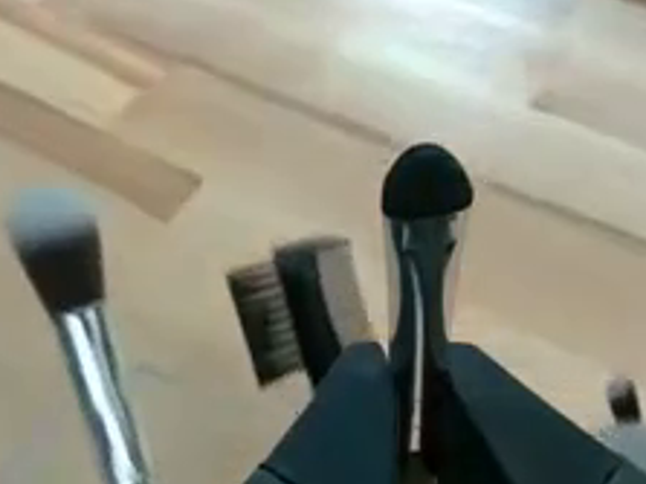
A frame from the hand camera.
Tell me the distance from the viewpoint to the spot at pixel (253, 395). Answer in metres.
0.289 metres
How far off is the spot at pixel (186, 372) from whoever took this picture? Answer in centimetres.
29.6 centimetres
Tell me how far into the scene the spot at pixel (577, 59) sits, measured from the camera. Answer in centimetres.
36.2 centimetres
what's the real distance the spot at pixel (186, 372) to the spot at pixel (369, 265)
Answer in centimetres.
6.9 centimetres
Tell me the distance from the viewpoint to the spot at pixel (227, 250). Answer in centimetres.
32.4 centimetres
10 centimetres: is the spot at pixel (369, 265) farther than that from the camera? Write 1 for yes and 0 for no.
1
